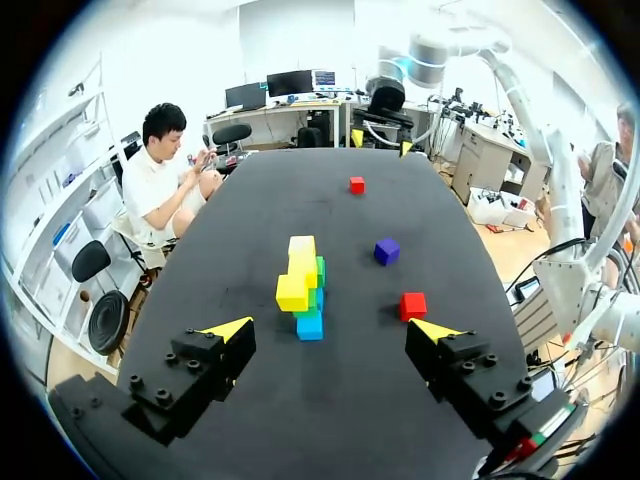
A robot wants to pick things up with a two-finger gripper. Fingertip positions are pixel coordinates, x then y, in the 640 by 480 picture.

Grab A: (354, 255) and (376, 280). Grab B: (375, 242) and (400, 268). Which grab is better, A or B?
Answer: B

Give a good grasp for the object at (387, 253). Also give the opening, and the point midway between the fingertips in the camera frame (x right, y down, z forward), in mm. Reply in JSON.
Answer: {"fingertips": [[373, 245], [395, 268]], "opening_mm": 61, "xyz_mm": [92, 20, 351]}

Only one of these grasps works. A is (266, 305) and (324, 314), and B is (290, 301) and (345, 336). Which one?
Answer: A

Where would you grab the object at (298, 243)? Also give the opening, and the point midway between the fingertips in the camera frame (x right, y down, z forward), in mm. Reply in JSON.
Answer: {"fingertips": [[278, 269], [328, 295]], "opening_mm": 75, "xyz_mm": [-34, 46, 256]}

